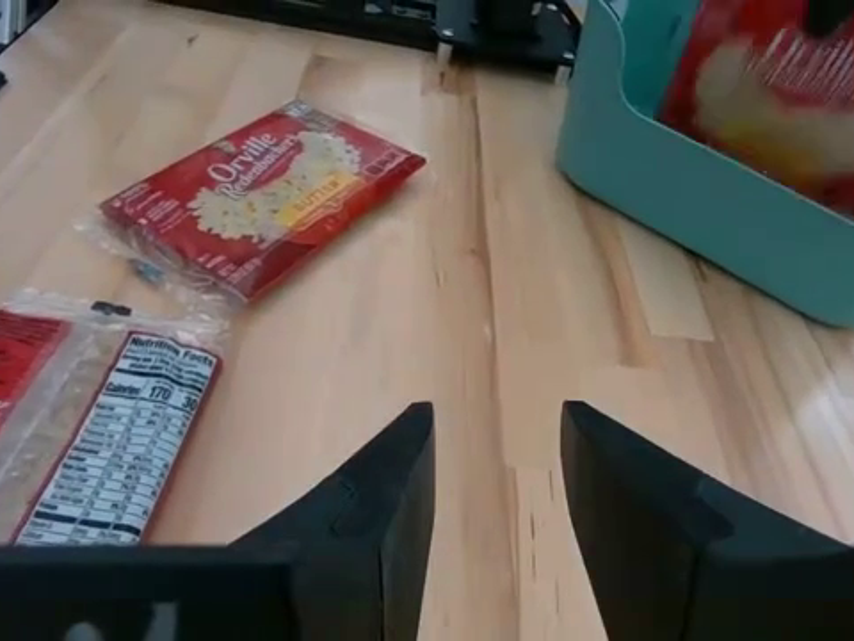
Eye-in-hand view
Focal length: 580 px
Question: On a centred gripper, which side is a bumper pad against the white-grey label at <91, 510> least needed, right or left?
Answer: right

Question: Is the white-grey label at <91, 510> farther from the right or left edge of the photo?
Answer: right

